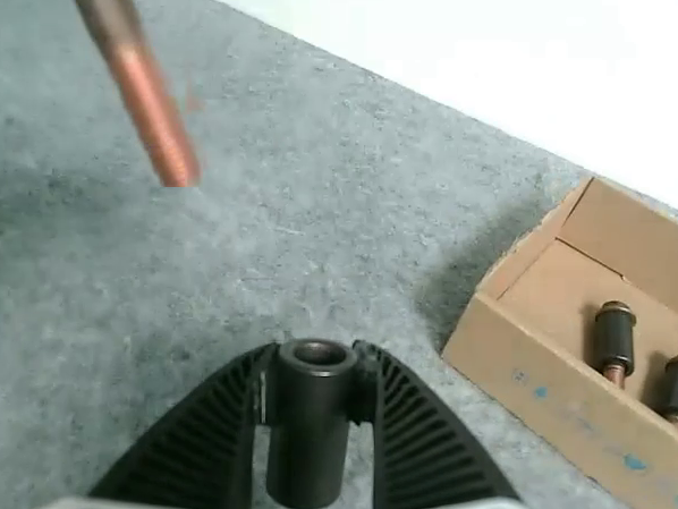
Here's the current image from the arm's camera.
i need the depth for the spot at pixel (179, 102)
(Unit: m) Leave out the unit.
0.401
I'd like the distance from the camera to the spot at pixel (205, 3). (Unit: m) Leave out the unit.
0.552
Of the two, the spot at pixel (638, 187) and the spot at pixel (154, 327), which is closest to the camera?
spot at pixel (154, 327)
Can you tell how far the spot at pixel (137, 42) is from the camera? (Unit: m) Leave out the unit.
0.095
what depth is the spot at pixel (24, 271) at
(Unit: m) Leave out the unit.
0.256
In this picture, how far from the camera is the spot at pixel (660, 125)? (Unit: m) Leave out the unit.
0.401
